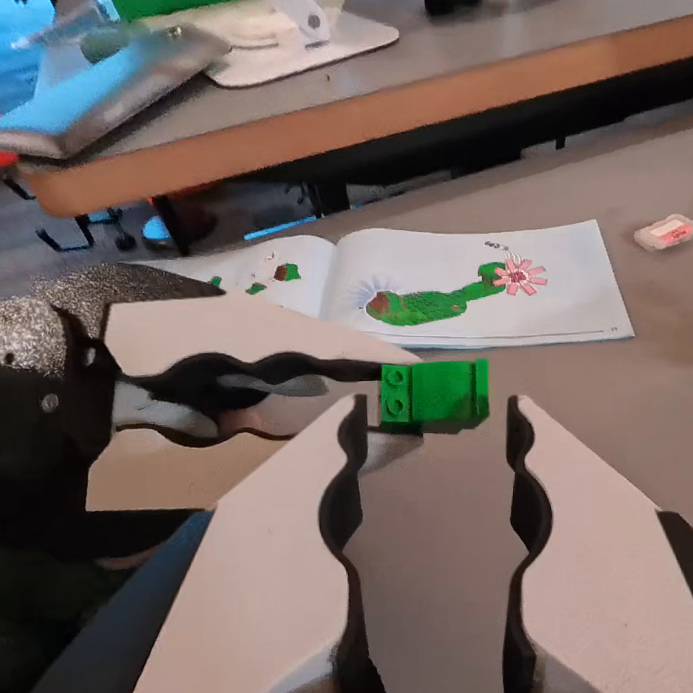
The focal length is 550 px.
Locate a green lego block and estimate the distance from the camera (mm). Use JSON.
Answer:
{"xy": [434, 392], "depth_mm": 143}

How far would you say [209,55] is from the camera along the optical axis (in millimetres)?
518

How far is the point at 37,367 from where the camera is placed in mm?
192

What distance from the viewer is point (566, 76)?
47.0cm

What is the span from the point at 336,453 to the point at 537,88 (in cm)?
45.6

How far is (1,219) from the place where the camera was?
2432 mm

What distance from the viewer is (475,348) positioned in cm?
32.7

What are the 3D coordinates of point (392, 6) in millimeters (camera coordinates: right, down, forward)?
(63, -331, 628)

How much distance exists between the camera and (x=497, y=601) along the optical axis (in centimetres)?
20.5

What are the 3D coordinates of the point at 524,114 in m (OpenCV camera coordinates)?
(0.166, -0.195, 0.502)

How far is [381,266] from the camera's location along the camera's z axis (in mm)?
394

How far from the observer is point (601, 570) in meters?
0.071
